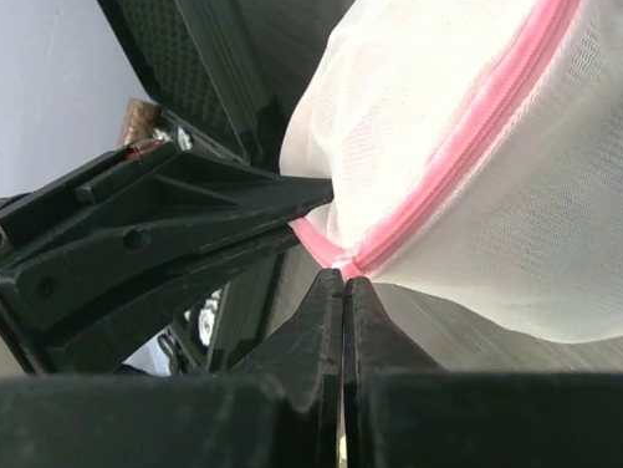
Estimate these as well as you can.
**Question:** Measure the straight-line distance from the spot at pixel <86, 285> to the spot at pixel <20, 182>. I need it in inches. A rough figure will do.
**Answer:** 25

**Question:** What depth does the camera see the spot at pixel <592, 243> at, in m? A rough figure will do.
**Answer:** 0.17

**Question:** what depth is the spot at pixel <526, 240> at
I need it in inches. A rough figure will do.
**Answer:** 7

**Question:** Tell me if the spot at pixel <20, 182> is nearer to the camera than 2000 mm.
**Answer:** Yes

